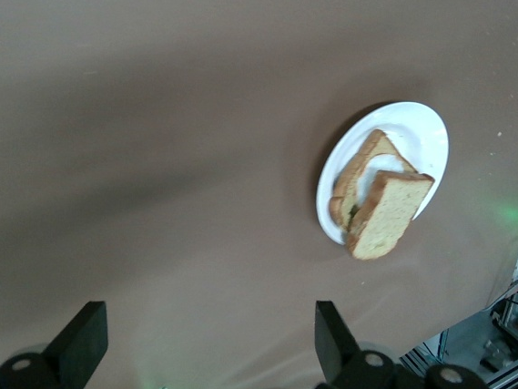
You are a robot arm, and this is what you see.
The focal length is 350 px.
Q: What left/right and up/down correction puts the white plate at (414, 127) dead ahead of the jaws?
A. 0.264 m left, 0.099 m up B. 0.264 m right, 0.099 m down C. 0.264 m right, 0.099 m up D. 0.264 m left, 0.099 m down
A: C
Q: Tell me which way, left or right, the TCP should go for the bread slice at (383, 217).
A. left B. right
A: B
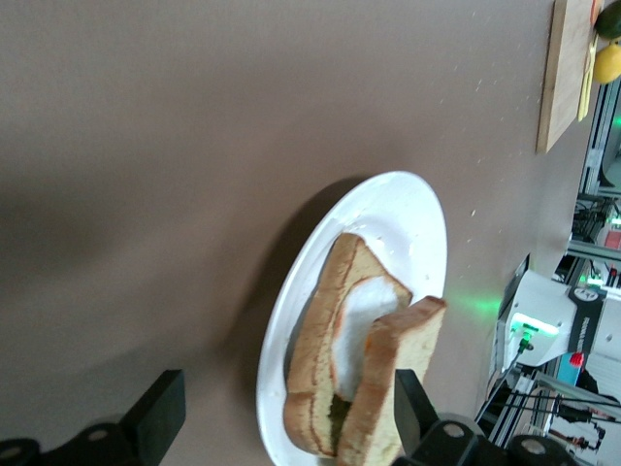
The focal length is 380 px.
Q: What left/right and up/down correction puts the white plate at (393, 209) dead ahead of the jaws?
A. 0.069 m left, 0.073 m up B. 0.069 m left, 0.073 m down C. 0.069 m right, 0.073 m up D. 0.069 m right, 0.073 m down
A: C
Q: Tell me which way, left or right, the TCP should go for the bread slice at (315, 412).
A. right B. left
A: A
